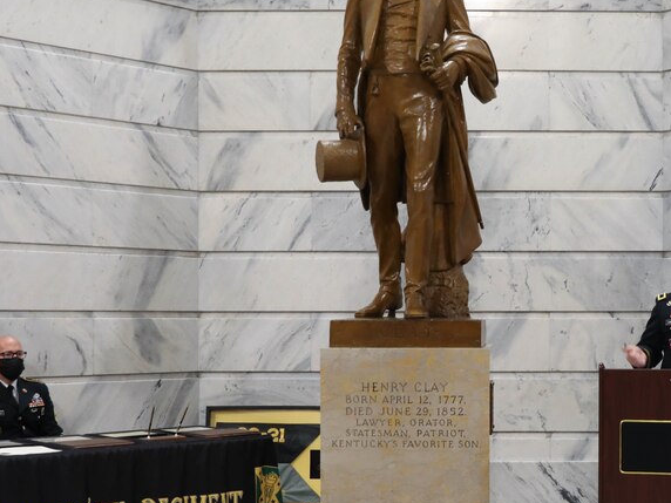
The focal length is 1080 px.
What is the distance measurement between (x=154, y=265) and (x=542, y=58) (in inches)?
136

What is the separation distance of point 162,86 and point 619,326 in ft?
13.3

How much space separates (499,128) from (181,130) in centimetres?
253

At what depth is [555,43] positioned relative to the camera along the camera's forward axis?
8539 millimetres

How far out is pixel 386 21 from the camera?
6080 millimetres

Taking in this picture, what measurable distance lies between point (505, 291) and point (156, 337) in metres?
2.75

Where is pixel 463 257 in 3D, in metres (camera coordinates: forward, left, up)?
(6.16, -0.73, -0.03)

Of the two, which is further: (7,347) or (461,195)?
(7,347)

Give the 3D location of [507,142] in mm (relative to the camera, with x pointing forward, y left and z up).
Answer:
(8549, -1364, 867)

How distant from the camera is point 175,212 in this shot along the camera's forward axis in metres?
8.76

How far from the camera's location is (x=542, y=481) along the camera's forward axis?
8.20 m

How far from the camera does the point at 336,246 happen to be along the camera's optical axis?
8.65 m

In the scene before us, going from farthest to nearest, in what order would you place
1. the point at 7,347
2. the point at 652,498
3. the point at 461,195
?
the point at 7,347
the point at 461,195
the point at 652,498

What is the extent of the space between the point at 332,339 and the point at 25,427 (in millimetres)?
2412

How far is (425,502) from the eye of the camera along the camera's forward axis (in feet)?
18.8

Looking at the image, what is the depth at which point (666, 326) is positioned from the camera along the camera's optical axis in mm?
6210

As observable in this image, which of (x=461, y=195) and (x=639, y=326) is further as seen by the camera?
(x=639, y=326)

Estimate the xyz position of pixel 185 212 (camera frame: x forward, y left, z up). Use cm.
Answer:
(881, 118, 30)

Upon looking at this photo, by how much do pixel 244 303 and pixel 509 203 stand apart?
2259 mm

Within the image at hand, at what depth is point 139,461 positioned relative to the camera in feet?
19.7

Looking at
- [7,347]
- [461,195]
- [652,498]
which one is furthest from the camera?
[7,347]

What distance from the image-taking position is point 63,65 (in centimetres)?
825

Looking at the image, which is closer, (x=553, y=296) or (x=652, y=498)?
(x=652, y=498)
